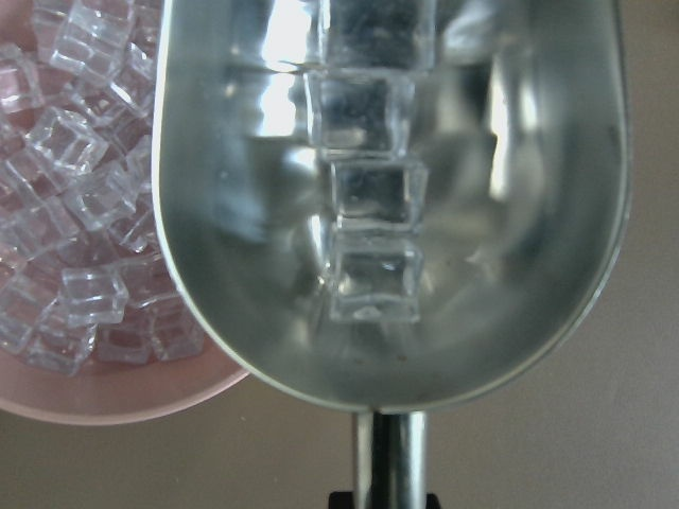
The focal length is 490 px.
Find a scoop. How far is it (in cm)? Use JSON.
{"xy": [509, 266], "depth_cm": 11.7}
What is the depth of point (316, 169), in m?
0.115
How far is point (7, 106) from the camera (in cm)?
21.1
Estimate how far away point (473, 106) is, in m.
0.123
